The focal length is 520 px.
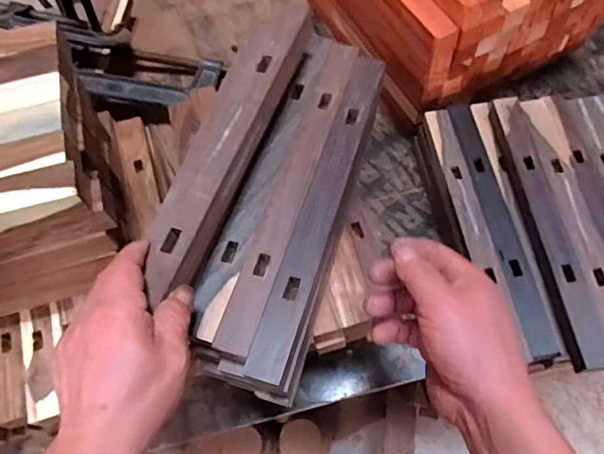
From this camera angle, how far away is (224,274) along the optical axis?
0.431 meters

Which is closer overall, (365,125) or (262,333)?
(262,333)

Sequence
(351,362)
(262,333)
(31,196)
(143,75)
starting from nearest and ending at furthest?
1. (31,196)
2. (262,333)
3. (351,362)
4. (143,75)

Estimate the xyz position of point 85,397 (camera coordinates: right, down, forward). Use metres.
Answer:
(-0.129, 0.102, 0.313)

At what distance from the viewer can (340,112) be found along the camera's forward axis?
49.3cm

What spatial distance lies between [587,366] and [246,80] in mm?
415

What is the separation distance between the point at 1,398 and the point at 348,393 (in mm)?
359

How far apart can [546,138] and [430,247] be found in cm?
32.0

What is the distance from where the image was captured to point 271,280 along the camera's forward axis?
0.425 meters

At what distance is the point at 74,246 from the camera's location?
1.394ft

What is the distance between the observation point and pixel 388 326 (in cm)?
39.1

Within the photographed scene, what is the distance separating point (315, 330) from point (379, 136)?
365 mm

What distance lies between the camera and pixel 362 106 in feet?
1.623

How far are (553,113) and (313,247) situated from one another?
388 mm

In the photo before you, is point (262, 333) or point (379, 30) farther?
point (379, 30)

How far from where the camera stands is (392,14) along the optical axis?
63.0cm

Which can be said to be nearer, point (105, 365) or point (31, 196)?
point (105, 365)

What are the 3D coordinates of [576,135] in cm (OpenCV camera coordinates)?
(33.7, -11.2, 62.7)

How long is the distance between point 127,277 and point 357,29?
1.828ft

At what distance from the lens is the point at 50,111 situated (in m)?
0.399

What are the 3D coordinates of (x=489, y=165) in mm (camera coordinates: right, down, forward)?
(229, -75, 625)

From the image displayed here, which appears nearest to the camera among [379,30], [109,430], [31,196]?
[109,430]

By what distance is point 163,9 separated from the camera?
0.889 meters
